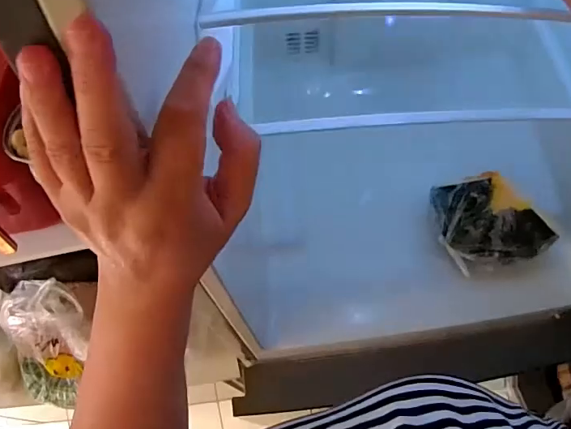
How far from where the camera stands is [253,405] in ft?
2.022

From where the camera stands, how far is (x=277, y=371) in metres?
0.629

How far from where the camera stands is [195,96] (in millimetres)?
208

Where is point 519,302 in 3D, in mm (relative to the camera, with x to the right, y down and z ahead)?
(375, 142, 731)

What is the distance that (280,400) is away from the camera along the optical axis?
0.597m

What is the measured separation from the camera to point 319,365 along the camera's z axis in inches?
24.40

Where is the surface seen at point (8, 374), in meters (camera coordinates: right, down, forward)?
(-0.624, 0.333, 0.929)

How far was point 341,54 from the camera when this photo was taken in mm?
784

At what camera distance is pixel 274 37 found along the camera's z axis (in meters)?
0.762

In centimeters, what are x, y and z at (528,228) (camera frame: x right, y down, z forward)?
(30.4, 1.7, 57.2)

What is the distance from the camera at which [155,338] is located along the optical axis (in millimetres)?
267

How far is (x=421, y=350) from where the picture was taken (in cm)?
60.2
